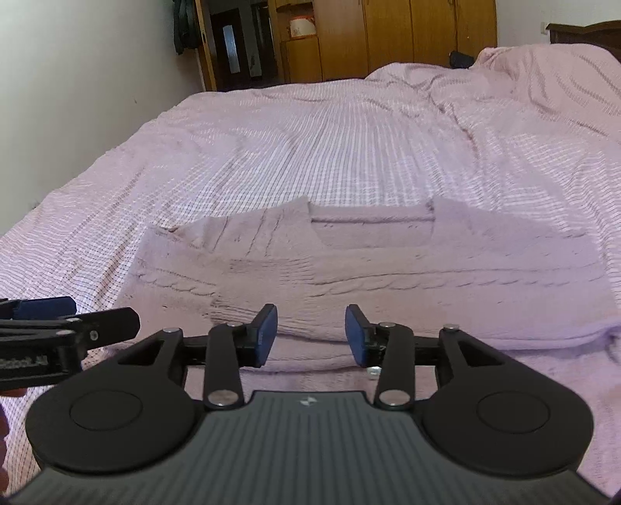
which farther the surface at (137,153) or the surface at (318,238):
the surface at (137,153)
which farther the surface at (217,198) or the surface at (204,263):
the surface at (217,198)
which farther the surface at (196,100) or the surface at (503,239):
the surface at (196,100)
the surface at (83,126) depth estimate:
144.3 centimetres
